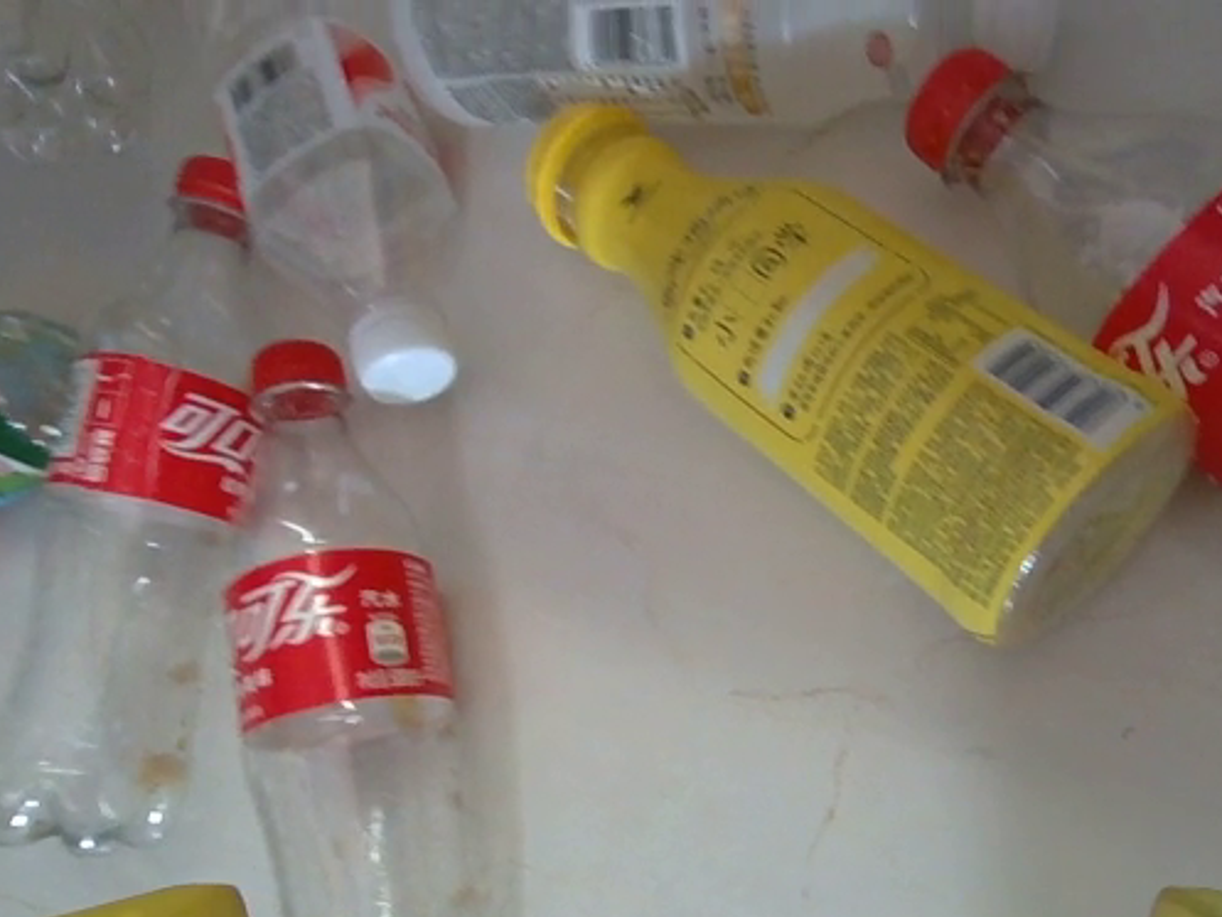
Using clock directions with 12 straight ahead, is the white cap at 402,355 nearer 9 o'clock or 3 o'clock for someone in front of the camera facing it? 3 o'clock
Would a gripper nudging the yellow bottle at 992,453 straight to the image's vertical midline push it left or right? Left
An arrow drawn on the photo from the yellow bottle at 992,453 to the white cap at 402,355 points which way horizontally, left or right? Left
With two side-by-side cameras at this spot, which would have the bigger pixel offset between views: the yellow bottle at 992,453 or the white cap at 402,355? The yellow bottle
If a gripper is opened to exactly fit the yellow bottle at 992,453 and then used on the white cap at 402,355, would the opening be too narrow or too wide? Too wide
